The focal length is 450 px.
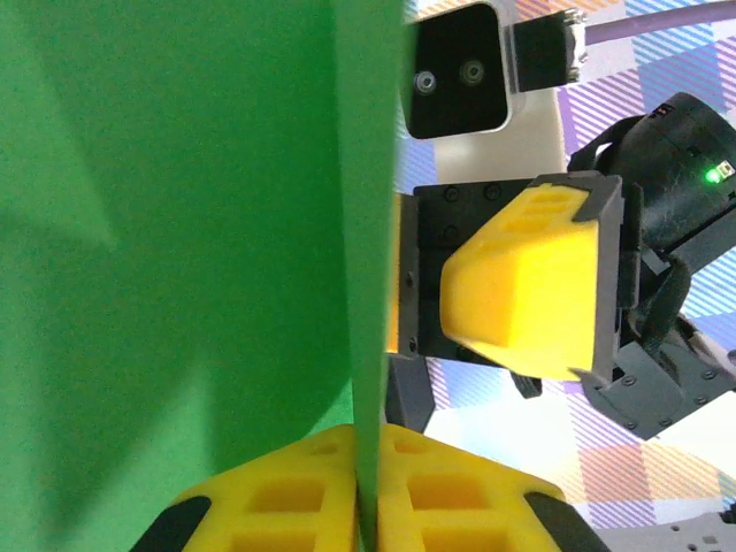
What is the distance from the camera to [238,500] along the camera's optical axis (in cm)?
6.3

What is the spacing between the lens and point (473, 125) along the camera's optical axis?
16.9 centimetres

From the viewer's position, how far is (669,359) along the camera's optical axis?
0.752 feet

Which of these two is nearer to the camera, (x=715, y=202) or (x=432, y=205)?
(x=432, y=205)

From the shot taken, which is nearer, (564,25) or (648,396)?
(564,25)

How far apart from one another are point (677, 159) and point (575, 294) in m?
0.147

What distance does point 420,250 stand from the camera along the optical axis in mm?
185

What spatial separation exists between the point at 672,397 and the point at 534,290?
18.9cm

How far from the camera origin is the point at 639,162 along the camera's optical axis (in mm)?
203

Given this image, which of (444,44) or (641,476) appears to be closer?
(444,44)

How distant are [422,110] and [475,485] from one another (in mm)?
144

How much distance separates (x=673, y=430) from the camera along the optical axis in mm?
249

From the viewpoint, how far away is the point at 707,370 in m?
0.232

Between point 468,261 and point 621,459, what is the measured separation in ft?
1.800

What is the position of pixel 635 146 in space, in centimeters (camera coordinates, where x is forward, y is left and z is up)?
(20.6, -12.6, 6.0)

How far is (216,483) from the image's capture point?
2.64 inches

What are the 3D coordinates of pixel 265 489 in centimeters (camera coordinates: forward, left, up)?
(6.9, 1.5, -3.2)

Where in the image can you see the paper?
[173, 230]
